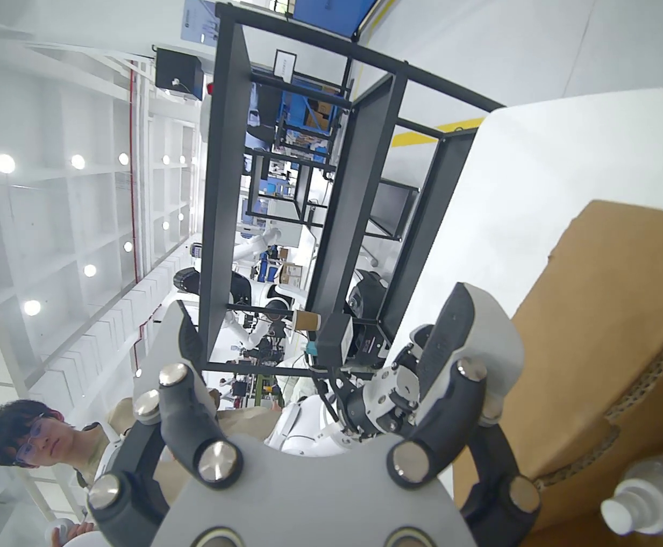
The depth of the spot at (407,410) is 26.5 centimetres.
The distance of the spot at (477,198) from the spot at (430,396) is about 42.1 centimetres.
Depth comparison of the spot at (507,222) and the spot at (423,292): the farther is the spot at (423,292).
Between the spot at (477,198) and the spot at (430,396), the more distant from the lens is the spot at (477,198).
The range from the camera to the spot at (399,80) is 51.5 centimetres.
